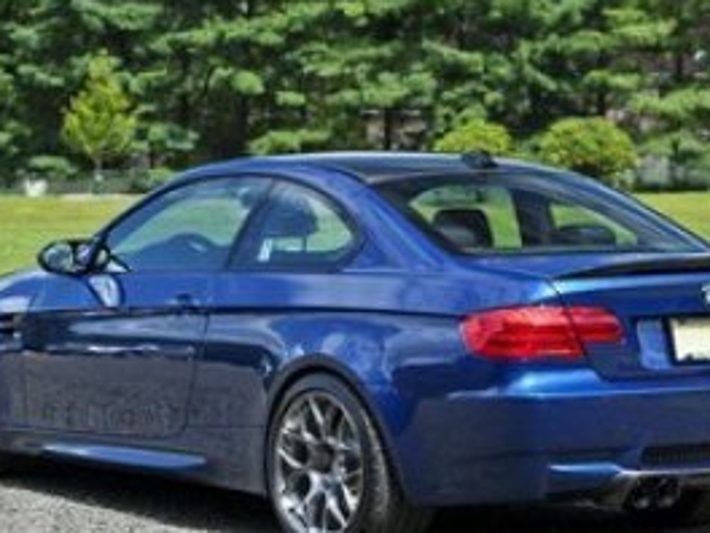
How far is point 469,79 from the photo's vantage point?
7411cm

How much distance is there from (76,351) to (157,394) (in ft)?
2.15

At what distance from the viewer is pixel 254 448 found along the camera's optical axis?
9153mm

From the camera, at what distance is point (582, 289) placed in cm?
834

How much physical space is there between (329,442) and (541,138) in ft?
196

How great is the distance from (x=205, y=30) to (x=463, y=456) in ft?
221

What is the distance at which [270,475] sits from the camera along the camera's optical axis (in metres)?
9.07

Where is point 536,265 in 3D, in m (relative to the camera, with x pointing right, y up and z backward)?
(0.67, 0.00, -8.58)

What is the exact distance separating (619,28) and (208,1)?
543 inches

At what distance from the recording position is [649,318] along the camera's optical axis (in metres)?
8.44

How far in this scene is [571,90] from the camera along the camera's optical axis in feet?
244

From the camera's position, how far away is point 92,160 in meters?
77.4

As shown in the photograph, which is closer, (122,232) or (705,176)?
(122,232)

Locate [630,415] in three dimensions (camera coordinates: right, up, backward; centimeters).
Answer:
(99, -54, -831)

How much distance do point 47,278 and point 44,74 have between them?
65.1m

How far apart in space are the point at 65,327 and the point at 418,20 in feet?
214

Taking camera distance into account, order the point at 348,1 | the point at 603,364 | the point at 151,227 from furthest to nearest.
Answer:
the point at 348,1, the point at 151,227, the point at 603,364

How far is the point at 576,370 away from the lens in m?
8.27

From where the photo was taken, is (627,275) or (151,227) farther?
(151,227)

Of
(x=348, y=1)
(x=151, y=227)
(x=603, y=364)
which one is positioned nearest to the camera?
(x=603, y=364)

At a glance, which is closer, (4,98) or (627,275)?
(627,275)

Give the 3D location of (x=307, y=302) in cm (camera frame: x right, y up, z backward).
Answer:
(-18, -14, -898)

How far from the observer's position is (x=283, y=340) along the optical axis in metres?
8.99
